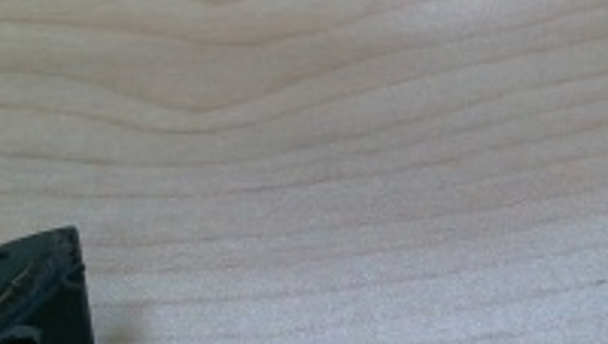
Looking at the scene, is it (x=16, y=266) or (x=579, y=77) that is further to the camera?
(x=579, y=77)

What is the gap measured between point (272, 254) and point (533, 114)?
0.05 m

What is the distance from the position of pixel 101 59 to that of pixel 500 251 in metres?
0.08

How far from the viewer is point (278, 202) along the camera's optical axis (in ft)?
0.37

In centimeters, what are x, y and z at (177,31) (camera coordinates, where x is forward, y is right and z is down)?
(12.9, -2.4, -2.6)

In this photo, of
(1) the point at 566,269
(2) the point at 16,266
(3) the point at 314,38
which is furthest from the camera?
(3) the point at 314,38

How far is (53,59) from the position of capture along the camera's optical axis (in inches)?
5.03

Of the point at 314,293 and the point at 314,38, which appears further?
the point at 314,38

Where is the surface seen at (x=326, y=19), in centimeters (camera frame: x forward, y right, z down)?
(12.9, 0.5, -2.9)

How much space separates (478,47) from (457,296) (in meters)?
0.05

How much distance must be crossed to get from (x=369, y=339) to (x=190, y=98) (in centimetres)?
5.4

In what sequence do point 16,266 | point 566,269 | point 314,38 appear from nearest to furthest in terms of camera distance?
point 16,266, point 566,269, point 314,38

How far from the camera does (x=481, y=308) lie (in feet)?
0.34

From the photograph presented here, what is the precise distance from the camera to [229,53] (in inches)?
4.97

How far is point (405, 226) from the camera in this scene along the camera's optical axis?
0.11 meters

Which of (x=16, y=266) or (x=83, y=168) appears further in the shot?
(x=83, y=168)

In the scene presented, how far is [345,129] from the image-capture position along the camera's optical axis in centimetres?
11.7

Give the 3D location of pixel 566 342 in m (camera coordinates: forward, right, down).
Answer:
(0.098, 0.041, 0.027)

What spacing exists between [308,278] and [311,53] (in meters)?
0.04

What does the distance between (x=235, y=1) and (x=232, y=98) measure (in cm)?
2.2

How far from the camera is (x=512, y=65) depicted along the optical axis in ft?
0.40

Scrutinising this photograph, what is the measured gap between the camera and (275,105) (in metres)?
0.12

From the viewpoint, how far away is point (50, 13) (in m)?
0.13
